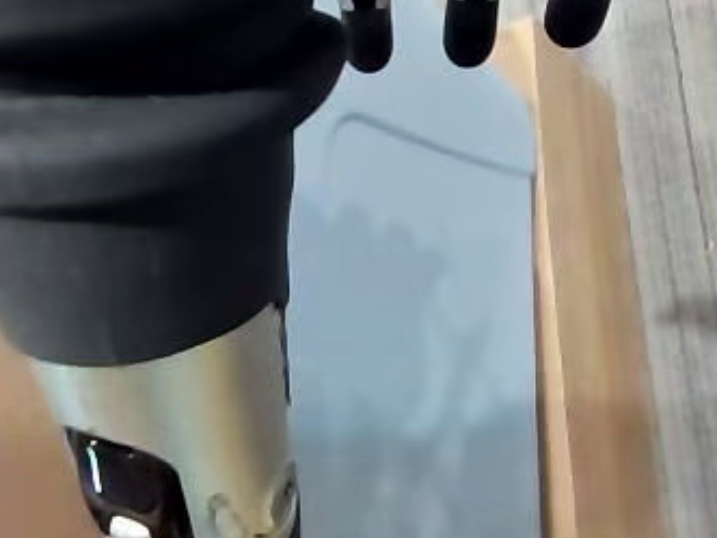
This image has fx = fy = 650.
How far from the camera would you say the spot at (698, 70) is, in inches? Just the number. 22.5
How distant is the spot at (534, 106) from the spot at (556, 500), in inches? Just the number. 10.1
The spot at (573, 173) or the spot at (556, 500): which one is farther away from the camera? spot at (573, 173)
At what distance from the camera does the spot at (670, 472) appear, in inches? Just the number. 22.1
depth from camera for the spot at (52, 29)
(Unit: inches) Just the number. 1.9
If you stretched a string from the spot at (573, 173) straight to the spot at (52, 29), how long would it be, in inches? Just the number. 19.3
